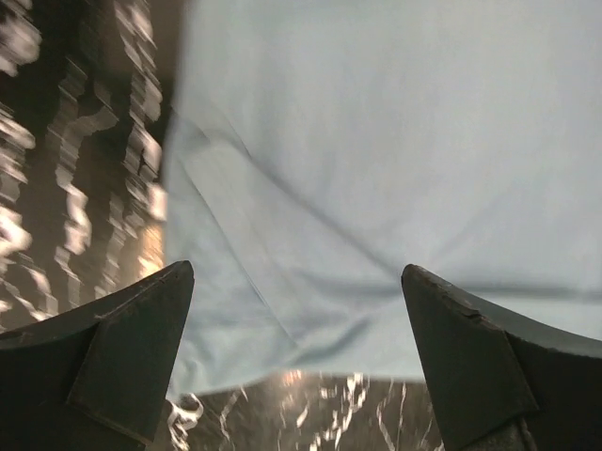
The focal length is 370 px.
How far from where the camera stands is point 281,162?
0.321 m

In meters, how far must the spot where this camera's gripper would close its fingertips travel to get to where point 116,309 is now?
0.072

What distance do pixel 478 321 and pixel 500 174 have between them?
1.034 ft

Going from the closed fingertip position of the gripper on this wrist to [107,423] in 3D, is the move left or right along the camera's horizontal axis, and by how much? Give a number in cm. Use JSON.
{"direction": "left", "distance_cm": 4.5}

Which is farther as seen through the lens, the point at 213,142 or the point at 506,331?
the point at 213,142

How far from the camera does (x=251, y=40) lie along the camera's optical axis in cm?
30.9

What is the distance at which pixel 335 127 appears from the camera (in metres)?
0.327

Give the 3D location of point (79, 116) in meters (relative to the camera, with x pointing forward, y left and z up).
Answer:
(0.294, 0.181, 0.091)

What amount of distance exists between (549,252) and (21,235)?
48.7 centimetres

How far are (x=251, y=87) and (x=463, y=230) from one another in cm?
23.7

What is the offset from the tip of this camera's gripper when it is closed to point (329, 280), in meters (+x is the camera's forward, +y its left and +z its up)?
(0.180, -0.026, -0.027)

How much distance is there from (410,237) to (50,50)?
34.1 cm

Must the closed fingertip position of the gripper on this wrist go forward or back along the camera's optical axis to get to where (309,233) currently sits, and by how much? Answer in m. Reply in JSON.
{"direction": "forward", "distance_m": 0.180}

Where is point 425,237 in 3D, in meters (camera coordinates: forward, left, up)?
(0.347, -0.117, -0.008)

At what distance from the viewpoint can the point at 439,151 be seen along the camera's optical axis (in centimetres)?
34.4

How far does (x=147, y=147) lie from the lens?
11.96 inches

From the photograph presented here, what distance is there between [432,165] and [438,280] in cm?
24.5

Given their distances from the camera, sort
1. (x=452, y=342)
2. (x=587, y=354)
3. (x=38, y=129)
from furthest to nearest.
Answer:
(x=38, y=129)
(x=452, y=342)
(x=587, y=354)

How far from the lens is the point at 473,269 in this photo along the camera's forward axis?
357 mm

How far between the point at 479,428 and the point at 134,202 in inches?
11.55

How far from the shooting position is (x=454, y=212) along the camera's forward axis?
0.350m

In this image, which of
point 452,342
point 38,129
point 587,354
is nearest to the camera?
point 587,354

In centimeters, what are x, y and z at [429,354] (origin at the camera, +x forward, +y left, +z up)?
(12.3, -4.3, -4.2)

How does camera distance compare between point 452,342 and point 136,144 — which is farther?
point 136,144

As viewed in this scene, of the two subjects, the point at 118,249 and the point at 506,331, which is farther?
the point at 118,249

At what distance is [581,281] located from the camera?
0.378 metres

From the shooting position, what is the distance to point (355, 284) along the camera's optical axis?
1.088 ft
